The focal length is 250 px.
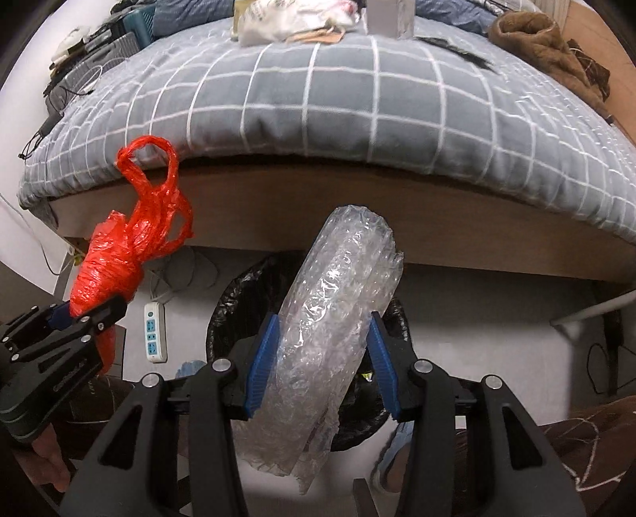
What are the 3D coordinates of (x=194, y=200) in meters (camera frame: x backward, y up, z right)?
(-0.264, 0.072, -0.158)

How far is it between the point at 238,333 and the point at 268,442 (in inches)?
10.86

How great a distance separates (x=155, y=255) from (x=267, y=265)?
0.628ft

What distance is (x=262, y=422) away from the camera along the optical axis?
9.3 centimetres

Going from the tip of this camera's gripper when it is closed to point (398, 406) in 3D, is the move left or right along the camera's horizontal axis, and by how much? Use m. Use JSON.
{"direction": "right", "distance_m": 0.021}

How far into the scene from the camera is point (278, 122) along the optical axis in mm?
155

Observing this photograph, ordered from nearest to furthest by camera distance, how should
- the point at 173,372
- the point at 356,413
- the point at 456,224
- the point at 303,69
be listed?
the point at 303,69 → the point at 456,224 → the point at 356,413 → the point at 173,372

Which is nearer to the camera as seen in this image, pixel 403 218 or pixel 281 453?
pixel 281 453

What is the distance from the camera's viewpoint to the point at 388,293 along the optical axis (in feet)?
0.411

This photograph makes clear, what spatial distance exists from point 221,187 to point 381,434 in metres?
0.582

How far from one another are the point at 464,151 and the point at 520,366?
2.228ft

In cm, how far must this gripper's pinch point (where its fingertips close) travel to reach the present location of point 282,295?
29.1

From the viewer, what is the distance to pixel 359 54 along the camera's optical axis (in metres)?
0.140

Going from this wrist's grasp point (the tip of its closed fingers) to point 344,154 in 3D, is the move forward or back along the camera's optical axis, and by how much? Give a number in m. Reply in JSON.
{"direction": "forward", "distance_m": 0.045}

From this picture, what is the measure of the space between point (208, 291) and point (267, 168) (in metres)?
0.507

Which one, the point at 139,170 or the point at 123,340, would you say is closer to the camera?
the point at 139,170

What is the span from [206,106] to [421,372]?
8.55 inches

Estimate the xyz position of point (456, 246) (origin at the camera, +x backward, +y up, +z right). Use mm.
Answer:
(-296, 17, 179)

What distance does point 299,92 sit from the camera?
0.478 feet

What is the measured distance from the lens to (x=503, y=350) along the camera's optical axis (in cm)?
50.3

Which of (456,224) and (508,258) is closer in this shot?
(456,224)

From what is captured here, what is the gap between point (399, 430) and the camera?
427 mm

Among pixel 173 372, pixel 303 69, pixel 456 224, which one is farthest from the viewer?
pixel 173 372

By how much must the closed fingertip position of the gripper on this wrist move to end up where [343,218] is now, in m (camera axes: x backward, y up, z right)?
(-0.013, 0.060, 0.010)

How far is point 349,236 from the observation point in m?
0.133

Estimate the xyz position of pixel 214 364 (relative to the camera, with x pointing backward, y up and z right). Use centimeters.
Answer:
(-7.3, -3.6, -3.8)

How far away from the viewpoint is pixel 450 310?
566mm
